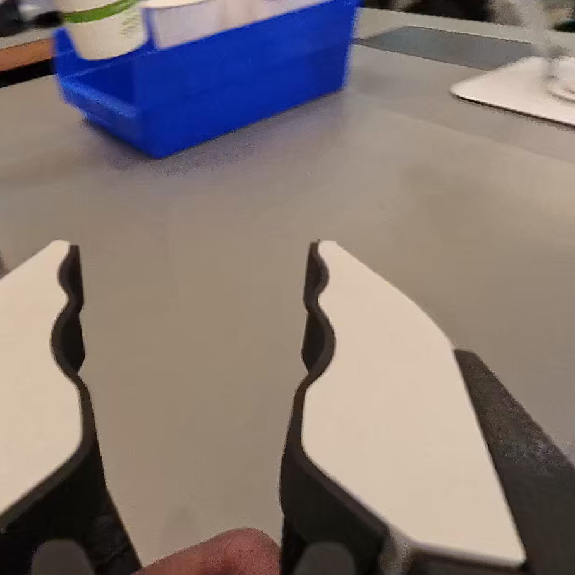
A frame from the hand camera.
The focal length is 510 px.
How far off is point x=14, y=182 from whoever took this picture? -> 46.8 cm
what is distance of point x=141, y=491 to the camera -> 21.9 cm
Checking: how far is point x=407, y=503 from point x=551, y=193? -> 39.5 cm
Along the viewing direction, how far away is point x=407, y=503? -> 6.9 cm
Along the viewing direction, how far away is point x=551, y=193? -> 41.3 cm
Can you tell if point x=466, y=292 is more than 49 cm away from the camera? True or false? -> false
